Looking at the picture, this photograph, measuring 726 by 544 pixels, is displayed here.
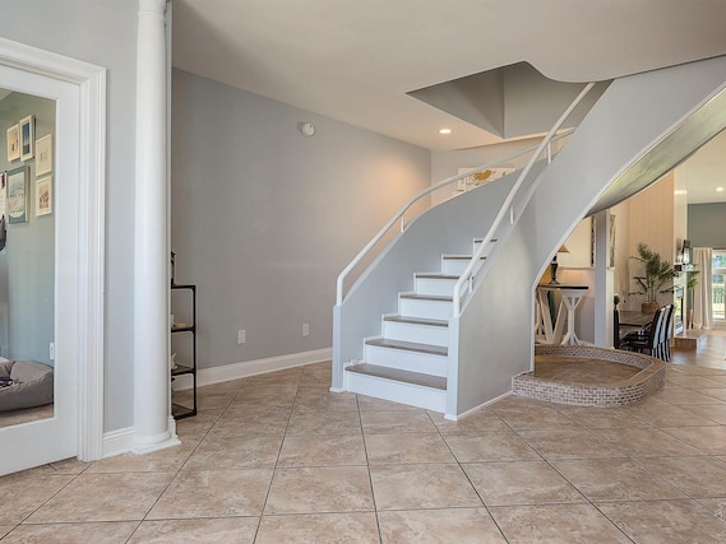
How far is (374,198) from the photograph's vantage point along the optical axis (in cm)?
596

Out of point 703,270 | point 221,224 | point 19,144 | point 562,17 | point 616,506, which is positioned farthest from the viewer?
point 703,270

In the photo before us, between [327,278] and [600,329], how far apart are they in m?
3.21

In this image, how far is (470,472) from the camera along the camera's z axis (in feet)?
8.11

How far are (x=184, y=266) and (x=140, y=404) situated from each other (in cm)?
151

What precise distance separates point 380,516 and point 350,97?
12.2 ft

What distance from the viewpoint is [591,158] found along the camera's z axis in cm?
411

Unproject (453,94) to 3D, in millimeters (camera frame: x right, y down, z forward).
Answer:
(939, -1834, 5162)

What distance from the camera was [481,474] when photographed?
2.44 m

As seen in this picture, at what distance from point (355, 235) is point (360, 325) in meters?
1.74

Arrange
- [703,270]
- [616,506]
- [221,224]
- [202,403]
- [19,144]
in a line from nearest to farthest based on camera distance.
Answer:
[616,506], [19,144], [202,403], [221,224], [703,270]

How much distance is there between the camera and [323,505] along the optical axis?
214 centimetres

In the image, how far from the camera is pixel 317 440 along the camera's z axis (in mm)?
2923

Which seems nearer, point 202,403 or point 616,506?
point 616,506

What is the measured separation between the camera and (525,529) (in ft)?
6.34

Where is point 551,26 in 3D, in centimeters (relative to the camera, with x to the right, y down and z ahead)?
(122, -159, 320)

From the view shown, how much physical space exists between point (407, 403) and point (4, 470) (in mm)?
2360

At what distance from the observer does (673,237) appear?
28.9 ft

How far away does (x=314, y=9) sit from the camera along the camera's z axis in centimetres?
304

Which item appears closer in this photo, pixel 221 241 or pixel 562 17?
pixel 562 17

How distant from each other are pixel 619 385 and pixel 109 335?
345 cm

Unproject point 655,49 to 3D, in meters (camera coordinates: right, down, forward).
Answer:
(2.05, -1.56, 3.45)

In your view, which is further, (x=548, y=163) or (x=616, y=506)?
(x=548, y=163)
